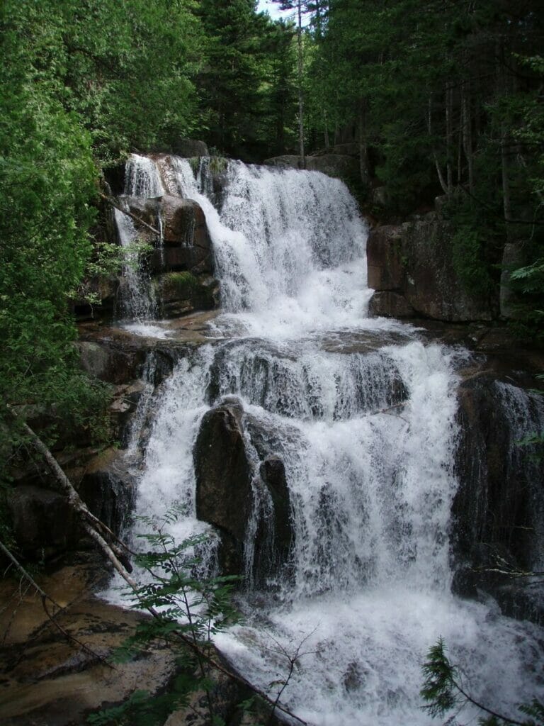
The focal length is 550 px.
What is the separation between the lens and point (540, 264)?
27.9ft

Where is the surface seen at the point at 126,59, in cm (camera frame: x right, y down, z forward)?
(-295, -614, 1119)

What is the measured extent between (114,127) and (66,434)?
7.74 meters

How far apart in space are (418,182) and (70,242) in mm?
11516

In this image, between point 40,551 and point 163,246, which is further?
point 163,246

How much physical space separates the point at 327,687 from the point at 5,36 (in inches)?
348

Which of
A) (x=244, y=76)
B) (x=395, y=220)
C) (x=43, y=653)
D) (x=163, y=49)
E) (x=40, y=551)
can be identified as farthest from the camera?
(x=244, y=76)

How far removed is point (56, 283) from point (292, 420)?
4.63m

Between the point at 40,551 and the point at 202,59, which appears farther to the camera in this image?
the point at 202,59

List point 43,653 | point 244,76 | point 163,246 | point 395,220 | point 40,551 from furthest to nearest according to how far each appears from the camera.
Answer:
1. point 244,76
2. point 395,220
3. point 163,246
4. point 40,551
5. point 43,653

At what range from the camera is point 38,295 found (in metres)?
6.74

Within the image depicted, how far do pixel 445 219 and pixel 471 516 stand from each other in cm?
723

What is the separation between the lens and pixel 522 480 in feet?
28.1

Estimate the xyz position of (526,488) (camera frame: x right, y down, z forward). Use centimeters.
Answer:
(395, 195, 856)

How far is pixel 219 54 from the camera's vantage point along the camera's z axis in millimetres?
22094

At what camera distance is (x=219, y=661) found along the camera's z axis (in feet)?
20.6

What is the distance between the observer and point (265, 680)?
636 centimetres

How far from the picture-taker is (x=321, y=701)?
6379mm

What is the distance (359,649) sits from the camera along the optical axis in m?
7.03

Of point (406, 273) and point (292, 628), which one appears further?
point (406, 273)

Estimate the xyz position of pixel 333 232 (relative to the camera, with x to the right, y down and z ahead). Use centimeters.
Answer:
(191, -407, 1719)

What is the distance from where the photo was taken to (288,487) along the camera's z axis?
8586mm

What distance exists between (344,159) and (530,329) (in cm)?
1209
